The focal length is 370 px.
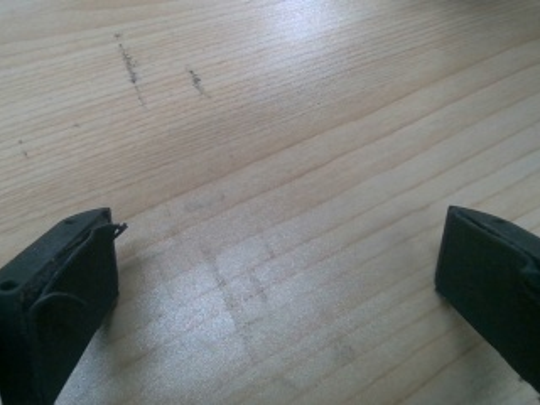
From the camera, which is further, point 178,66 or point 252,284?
point 178,66

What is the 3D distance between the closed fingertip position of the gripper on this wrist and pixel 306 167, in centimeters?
2.2

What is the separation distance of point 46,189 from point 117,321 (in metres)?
0.049

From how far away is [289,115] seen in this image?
130 mm

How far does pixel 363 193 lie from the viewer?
0.117 metres

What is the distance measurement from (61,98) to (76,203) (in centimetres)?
4.5

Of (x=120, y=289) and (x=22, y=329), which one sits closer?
(x=22, y=329)

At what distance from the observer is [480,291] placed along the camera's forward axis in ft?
0.265

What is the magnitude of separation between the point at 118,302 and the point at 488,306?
87 millimetres

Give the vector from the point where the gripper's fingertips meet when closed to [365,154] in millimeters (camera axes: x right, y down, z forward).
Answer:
(32, -22, 12)

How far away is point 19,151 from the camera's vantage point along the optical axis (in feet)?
0.371

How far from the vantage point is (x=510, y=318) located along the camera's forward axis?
0.243 ft

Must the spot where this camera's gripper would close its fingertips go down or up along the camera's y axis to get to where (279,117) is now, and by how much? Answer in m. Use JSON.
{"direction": "up", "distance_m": 0.036}

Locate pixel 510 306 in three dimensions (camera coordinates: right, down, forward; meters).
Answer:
(0.046, 0.020, 0.074)

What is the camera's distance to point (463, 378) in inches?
3.75

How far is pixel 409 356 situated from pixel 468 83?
10.5 centimetres

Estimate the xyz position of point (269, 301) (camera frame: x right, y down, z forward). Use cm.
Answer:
(0.0, 2.7, 9.9)

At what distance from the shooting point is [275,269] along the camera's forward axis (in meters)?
0.103

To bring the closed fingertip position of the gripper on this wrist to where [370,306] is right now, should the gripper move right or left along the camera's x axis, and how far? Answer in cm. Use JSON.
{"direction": "right", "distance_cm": 2.7}

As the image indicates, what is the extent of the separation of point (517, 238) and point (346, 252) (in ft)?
0.138

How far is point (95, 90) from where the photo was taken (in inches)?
4.99

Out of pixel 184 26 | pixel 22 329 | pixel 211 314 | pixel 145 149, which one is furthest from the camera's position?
pixel 184 26

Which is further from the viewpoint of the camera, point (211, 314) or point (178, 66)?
point (178, 66)

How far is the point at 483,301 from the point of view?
80 mm

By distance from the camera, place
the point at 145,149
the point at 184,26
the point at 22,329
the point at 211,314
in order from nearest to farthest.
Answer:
1. the point at 22,329
2. the point at 211,314
3. the point at 145,149
4. the point at 184,26

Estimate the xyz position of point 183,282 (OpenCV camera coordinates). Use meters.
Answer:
(-0.024, 0.022, 0.099)

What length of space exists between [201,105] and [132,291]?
0.223ft
